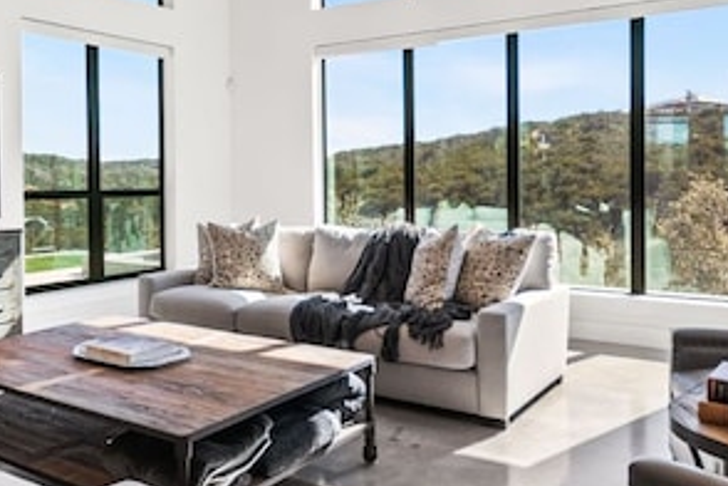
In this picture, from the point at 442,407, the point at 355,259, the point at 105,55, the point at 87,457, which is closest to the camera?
the point at 87,457

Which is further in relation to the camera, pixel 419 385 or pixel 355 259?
pixel 355 259

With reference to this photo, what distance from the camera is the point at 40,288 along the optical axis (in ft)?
16.9

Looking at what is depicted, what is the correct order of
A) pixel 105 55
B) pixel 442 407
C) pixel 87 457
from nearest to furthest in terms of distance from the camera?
1. pixel 87 457
2. pixel 442 407
3. pixel 105 55

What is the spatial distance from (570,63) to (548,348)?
2.24 m

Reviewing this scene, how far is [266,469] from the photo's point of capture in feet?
8.04

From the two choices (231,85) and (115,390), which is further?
(231,85)

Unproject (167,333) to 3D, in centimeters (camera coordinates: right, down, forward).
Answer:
(-95, 42, 341)

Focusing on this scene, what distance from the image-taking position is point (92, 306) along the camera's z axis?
5441 mm

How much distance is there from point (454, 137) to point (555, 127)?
820mm

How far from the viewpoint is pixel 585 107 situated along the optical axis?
16.4 ft

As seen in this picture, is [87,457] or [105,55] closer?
[87,457]

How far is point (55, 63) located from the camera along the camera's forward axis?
5147 mm

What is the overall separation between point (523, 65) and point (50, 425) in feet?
13.0

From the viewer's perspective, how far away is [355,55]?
5942 mm

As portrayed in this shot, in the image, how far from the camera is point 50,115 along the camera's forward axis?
5.13 meters

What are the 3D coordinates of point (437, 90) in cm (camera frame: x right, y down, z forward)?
(58, -124, 561)

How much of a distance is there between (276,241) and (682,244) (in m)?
2.70

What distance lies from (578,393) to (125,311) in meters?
3.64

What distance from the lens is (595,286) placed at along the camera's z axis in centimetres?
508

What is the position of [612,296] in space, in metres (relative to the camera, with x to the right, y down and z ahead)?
(1.69, 0.34, 4.92)

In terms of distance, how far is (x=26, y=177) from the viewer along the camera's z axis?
16.3ft

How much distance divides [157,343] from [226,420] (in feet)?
3.13
